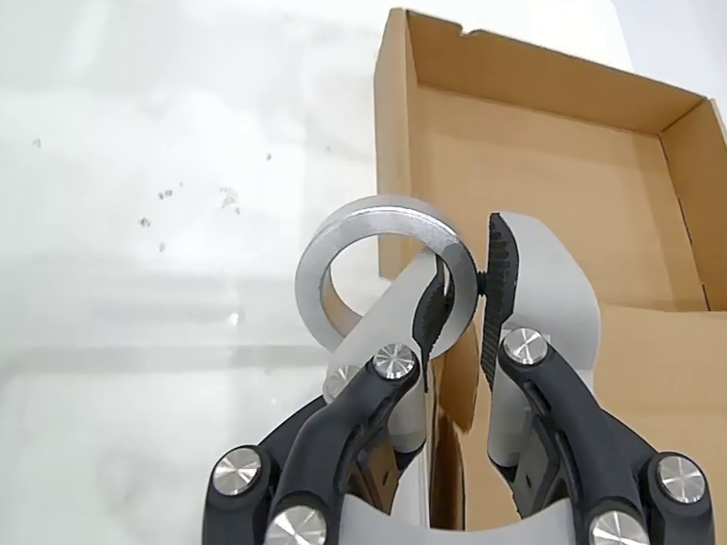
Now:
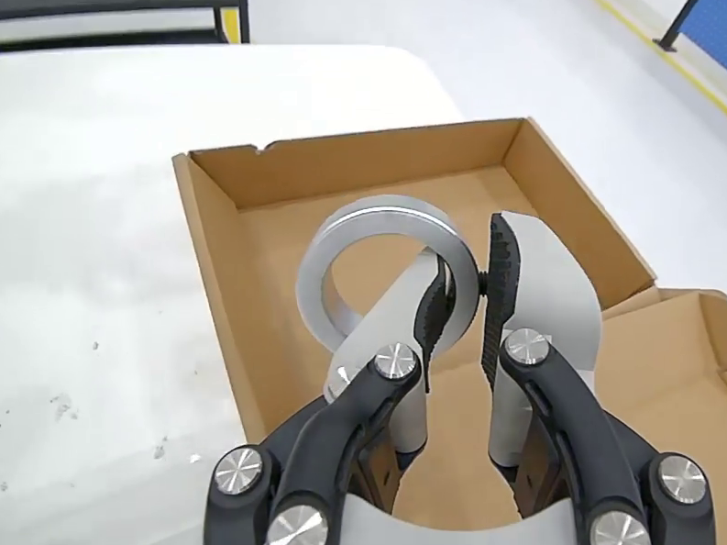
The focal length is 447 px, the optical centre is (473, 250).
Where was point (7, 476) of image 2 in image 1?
[167, 239]
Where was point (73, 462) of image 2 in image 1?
[231, 248]
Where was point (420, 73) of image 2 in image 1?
[605, 16]
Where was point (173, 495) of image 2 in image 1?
hidden
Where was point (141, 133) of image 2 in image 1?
out of view
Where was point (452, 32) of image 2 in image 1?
out of view
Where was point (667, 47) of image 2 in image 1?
out of view
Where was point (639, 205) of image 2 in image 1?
out of view
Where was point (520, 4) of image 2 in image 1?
out of view
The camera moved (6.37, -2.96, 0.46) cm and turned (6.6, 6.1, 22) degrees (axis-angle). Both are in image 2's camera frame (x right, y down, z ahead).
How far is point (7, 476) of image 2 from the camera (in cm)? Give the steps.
Same point in image 1: (167, 239)
Lens distortion: too large to triangulate
Depth ≈ 23.1 cm
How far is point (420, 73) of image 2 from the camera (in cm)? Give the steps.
Same point in image 1: (605, 16)
Lens distortion: too large to triangulate
Depth ≈ 54.7 cm
